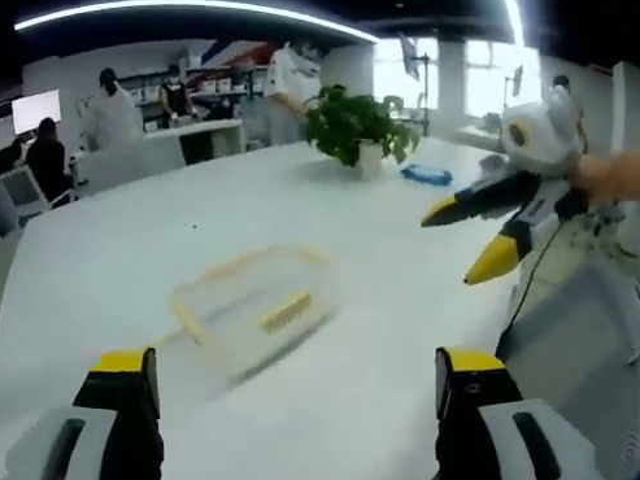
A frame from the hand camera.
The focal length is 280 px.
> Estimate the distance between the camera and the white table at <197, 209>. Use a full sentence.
Measured from the camera, the white table at <197, 209> is 656 millimeters away.
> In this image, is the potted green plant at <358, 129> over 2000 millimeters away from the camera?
no
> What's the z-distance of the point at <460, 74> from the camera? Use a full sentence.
The point at <460, 74> has a depth from the camera of 3815 millimeters.
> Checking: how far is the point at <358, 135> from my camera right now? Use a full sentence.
The distance from the camera to the point at <358, 135> is 799 millimeters.
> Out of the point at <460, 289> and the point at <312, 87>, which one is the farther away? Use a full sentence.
Comparing the point at <312, 87> and the point at <460, 289>, the more distant object is the point at <312, 87>.
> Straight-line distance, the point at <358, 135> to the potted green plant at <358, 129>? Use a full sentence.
The actual distance between the point at <358, 135> and the potted green plant at <358, 129> is close to 33 millimeters.
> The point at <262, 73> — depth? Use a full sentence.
The point at <262, 73> appears at a camera distance of 4131 millimeters.
